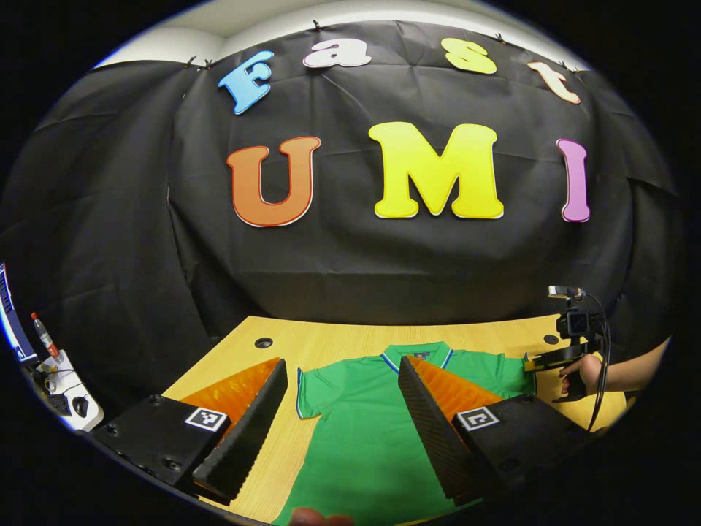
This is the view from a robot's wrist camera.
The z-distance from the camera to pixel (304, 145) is 56.5 centimeters.
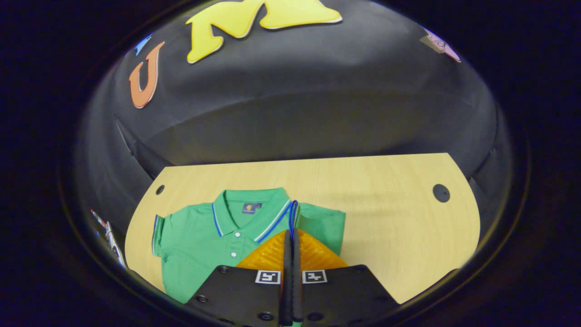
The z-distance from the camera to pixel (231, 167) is 41.5 centimeters.
